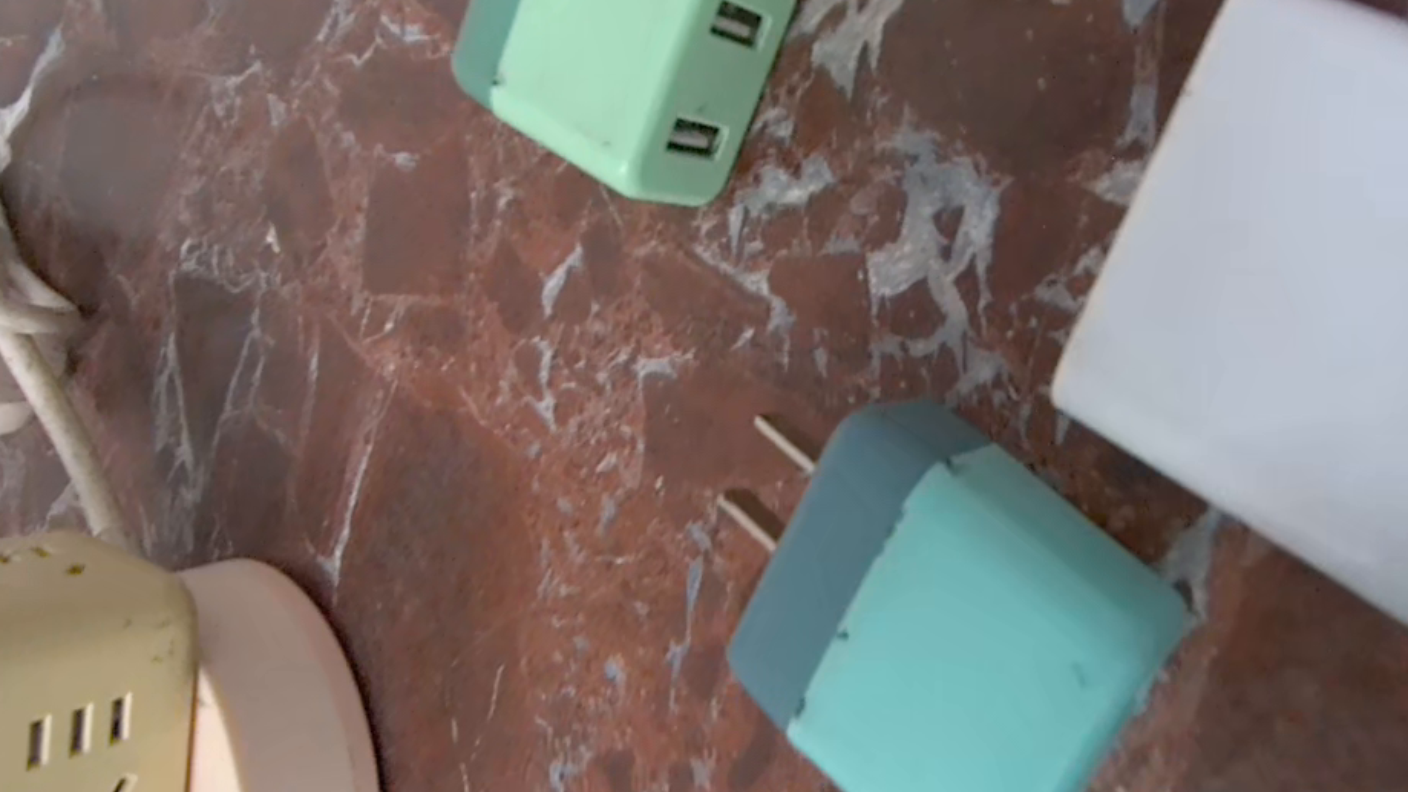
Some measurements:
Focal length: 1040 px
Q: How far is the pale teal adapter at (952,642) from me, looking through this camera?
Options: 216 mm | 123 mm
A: 123 mm
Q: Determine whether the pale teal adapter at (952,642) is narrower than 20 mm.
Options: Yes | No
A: No
